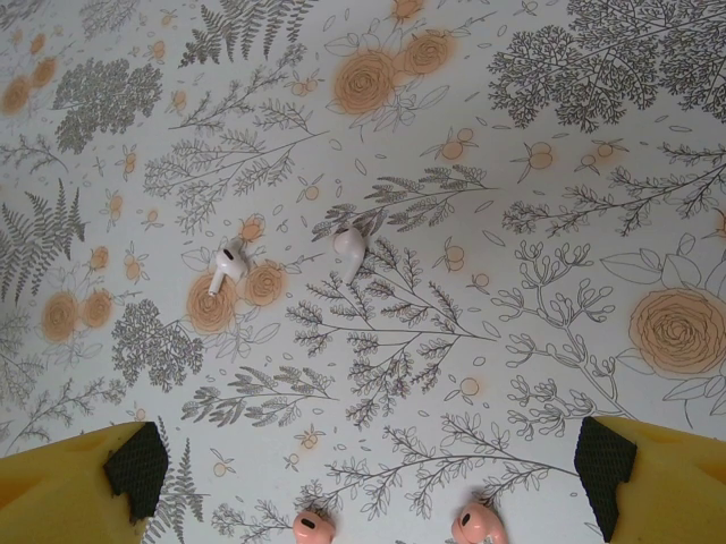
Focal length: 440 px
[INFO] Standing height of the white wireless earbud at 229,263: 1.5 cm
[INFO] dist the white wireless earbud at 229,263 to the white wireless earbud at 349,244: 8.2 cm
